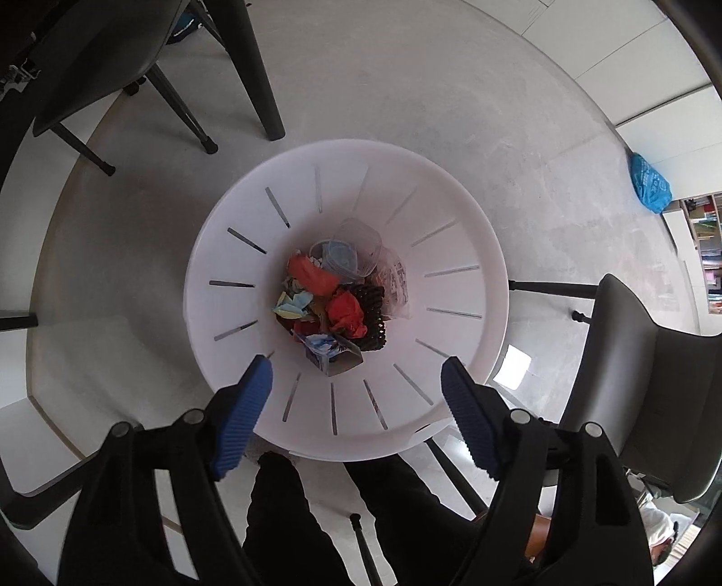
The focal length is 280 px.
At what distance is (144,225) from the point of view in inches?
25.47

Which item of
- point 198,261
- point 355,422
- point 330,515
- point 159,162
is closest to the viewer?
point 198,261

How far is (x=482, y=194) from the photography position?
783 millimetres

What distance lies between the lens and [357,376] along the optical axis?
0.33 metres

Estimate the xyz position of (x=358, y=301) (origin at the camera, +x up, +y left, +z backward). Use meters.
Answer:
(-0.010, -0.004, -0.382)

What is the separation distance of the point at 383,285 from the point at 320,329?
0.352 feet

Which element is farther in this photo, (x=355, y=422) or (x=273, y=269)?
(x=273, y=269)

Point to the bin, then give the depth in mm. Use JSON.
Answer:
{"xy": [455, 323], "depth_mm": 267}

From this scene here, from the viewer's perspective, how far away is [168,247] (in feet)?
2.17

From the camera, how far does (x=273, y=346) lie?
0.32m

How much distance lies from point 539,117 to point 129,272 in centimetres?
166.1

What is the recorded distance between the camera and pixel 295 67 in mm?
699

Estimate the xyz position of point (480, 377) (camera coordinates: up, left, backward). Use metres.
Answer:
(-0.069, -0.104, -0.208)

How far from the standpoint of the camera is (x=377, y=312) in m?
0.39

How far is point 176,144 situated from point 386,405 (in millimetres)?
925

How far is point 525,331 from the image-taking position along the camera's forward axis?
816 millimetres

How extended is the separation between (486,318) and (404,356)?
0.12 m

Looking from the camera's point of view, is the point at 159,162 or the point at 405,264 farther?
the point at 159,162
